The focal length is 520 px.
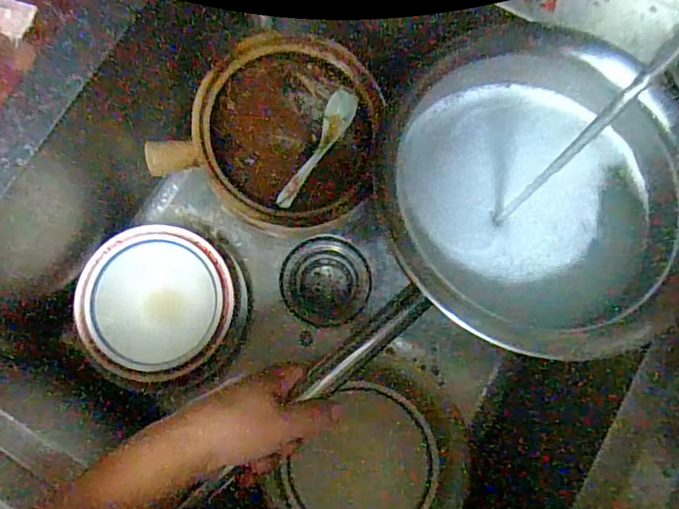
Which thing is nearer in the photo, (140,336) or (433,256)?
(433,256)

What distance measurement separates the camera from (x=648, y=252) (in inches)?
17.36

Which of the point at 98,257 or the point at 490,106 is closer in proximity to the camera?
the point at 490,106

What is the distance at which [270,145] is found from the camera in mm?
631

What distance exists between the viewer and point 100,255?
553 mm

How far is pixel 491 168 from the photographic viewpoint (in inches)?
18.77

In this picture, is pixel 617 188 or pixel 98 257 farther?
pixel 98 257

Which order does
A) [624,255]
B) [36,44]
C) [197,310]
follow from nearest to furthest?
[624,255] < [36,44] < [197,310]

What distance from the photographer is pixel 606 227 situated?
0.47 m

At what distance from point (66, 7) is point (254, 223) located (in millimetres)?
300

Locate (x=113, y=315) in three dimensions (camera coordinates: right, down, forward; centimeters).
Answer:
(-25.1, 6.8, 56.1)

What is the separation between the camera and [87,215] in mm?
540

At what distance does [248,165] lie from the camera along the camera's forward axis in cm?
62.3

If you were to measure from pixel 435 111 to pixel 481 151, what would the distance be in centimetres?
5.7

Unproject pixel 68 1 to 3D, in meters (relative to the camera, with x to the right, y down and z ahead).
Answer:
(-0.275, -0.257, 0.508)

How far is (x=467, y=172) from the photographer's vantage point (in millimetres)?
477

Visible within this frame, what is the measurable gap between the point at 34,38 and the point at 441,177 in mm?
431

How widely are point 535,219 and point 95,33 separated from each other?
46.6 cm

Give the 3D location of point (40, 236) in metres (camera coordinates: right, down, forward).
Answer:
(-0.286, -0.017, 0.477)

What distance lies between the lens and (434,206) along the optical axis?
0.47 meters

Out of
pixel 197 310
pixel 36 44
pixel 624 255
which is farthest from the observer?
pixel 197 310

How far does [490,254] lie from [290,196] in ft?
0.85

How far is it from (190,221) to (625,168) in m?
0.46
